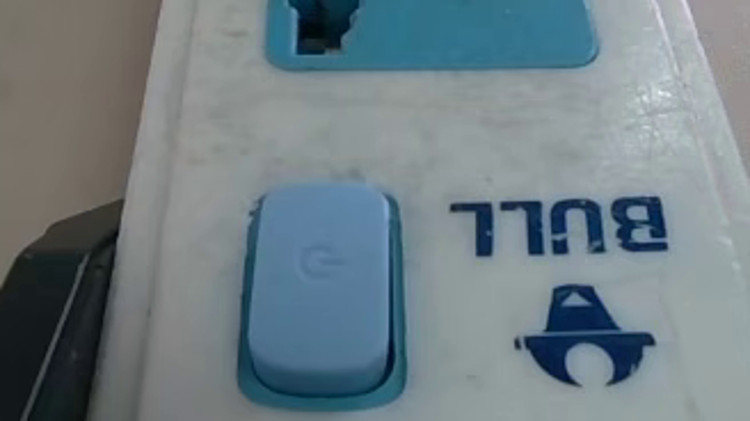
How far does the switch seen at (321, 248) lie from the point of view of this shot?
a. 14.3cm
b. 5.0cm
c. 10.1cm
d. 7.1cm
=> d.
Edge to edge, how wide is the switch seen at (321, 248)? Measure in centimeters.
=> 1.1cm
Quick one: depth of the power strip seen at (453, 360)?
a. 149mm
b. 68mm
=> b.
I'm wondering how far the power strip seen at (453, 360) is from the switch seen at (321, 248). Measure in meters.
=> 0.013m
